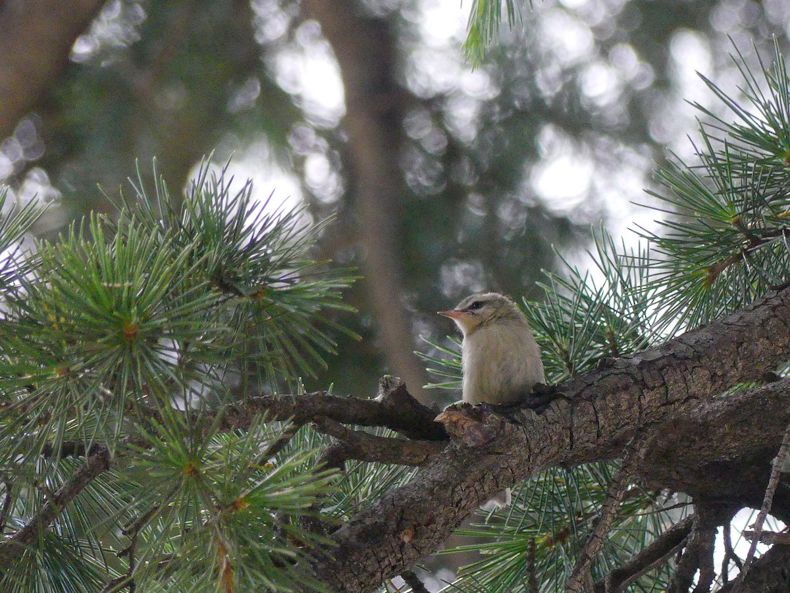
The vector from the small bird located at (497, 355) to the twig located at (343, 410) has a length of 15 centimetres.
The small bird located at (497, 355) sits 57 centimetres from the camera.
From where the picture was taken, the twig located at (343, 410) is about 43 centimetres away.
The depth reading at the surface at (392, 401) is 45 centimetres.
